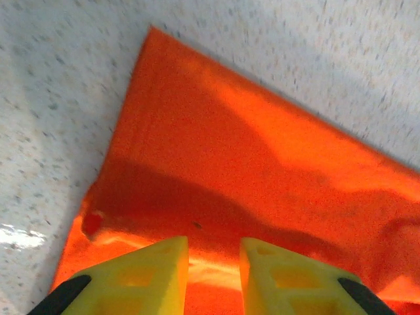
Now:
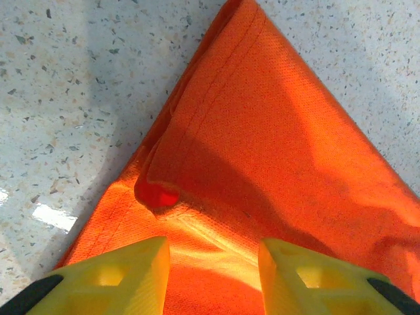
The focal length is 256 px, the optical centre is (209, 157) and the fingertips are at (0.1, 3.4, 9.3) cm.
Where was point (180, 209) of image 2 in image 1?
[107, 234]
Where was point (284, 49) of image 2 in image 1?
[205, 67]
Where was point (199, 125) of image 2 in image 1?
[138, 152]
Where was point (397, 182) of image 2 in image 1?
[382, 161]
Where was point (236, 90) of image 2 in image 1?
[169, 114]
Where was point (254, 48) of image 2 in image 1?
[174, 73]
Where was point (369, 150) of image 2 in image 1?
[337, 137]
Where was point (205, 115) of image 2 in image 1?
[143, 143]
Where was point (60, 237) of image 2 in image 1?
[44, 274]
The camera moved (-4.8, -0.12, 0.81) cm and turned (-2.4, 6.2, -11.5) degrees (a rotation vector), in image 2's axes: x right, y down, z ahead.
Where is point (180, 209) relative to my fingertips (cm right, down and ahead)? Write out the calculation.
Same point in image 1: (107, 234)
Lens distortion: small
Corrected for the turn = (107, 234) rotated by (2.4, -6.2, 11.5) degrees = (62, 201)
Disparity in x = 62 − 180 = -118 px
Pixels from centre = 62 − 209 = -147 px
Depth = (focal length × move right − pixels from centre × move ahead) ÷ disparity = (256 × (-4.8) − (-147) × 0.81) ÷ (-118) = (-1228.8 − (-119.07)) ÷ (-118) = -1109.73 ÷ (-118) = 9.4 cm
Right of the camera = (x − centre x) × depth ÷ focal length = (180 − 209) × 9.4 ÷ 256 = -1.1 cm
Down from the camera = (y − centre y) × depth ÷ focal length = (209 − 157) × 9.4 ÷ 256 = 1.9 cm
From the fingertips = (right, down, depth) − fingertips = (-1.1, 1.9, 9.4) − (0.1, 3.4, 9.3) = (-1.2, -1.5, 0.1) cm
Would the fingertips close on that exact spot? maybe
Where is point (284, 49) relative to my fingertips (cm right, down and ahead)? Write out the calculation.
Same point in image 1: (205, 67)
Lens distortion: small
Corrected for the turn = (205, 67) rotated by (2.4, -6.2, 11.5) degrees = (197, 53)
Disparity in x = 197 − 284 = -87 px
Pixels from centre = 197 − 209 = -12 px
Depth = (focal length × move right − pixels from centre × move ahead) ÷ disparity = (256 × (-4.8) − (-12) × 0.81) ÷ (-87) = (-1228.8 − (-9.72)) ÷ (-87) = -1219.08 ÷ (-87) = 14.0 cm
Right of the camera = (x − centre x) × depth ÷ focal length = (284 − 209) × 14.0 ÷ 256 = 4.1 cm
Down from the camera = (y − centre y) × depth ÷ focal length = (49 − 157) × 14.0 ÷ 256 = -5.9 cm
From the fingertips = (right, down, depth) − fingertips = (4.1, -5.9, 14.0) − (0.1, 3.4, 9.3) = (4.0, -9.3, 4.7) cm
Would the fingertips close on that exact spot? no
